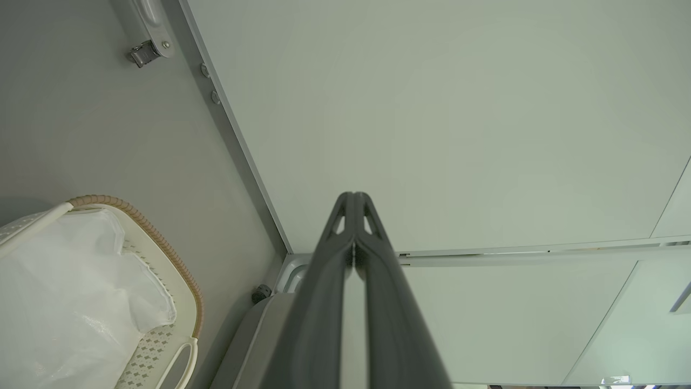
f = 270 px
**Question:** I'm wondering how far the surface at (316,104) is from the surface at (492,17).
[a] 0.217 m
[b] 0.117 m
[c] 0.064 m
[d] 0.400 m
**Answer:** d

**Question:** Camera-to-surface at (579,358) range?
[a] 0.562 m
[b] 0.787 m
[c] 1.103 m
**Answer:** c

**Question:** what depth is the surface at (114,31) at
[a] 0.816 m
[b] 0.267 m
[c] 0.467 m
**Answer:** c

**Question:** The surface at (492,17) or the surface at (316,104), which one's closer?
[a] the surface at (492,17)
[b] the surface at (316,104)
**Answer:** a

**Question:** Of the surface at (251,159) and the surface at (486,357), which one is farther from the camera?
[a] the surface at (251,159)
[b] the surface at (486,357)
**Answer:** b

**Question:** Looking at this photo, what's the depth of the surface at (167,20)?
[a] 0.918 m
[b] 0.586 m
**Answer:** b

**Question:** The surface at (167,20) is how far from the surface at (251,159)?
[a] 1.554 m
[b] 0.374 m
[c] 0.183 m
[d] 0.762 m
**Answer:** b

